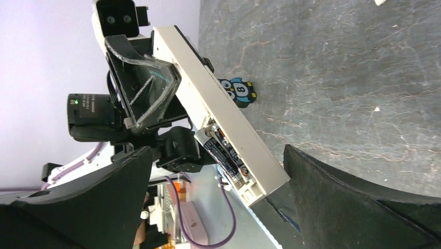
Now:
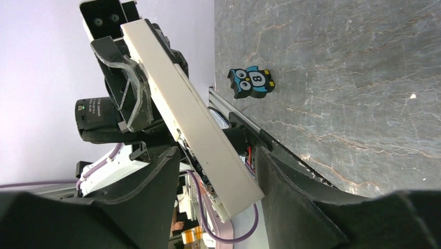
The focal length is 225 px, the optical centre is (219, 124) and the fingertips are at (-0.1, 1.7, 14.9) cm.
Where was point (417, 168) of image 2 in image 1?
[380, 171]
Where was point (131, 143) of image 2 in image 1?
[117, 144]
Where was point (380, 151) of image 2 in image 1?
[351, 157]
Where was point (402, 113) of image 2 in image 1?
[368, 123]
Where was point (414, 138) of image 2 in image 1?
[378, 145]
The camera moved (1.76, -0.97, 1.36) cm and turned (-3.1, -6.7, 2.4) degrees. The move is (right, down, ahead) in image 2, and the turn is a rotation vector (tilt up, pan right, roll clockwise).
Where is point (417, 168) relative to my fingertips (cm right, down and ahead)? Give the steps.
In image 1: (380, 171)
Lens distortion: small
With the camera's turn undone = (380, 171) rotated by (3.1, 6.7, -2.4) degrees = (424, 154)
Parallax in y = 154 - 168 = -14 px
Pixels from centre = 154 - 124 = 30 px
Depth = (focal length × move down - pixels from centre × move ahead) / parallax = (225 × (-0.97) - 30 × 1.36) / (-14) = (-218.25 - 40.8) / (-14) = -259.05 / (-14) = 18.5 cm
Right of the camera ≈ 16.5 cm
Down from the camera ≈ 3.7 cm
From the fingertips = (right, down, depth) - fingertips = (16.5, 3.7, 18.5) - (-0.1, 1.7, 14.9) = (16.6, 2.0, 3.6) cm
Would the fingertips close on that exact spot? no
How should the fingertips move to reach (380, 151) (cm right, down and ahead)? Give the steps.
In image 1: (351, 157)
Lens distortion: small
With the camera's turn undone = (351, 157) rotated by (3.1, 6.7, -2.4) degrees = (389, 140)
Parallax in y = 140 - 151 = -11 px
Pixels from centre = 140 - 124 = 16 px
Depth = (focal length × move down - pixels from centre × move ahead) / parallax = (225 × (-0.97) - 16 × 1.36) / (-11) = (-218.25 - 21.76) / (-11) = -240.01 / (-11) = 21.8 cm
Right of the camera ≈ 15.8 cm
Down from the camera ≈ 2.6 cm
From the fingertips = (right, down, depth) - fingertips = (15.8, 2.6, 21.8) - (-0.1, 1.7, 14.9) = (15.9, 0.9, 6.9) cm
Would the fingertips close on that exact spot? no
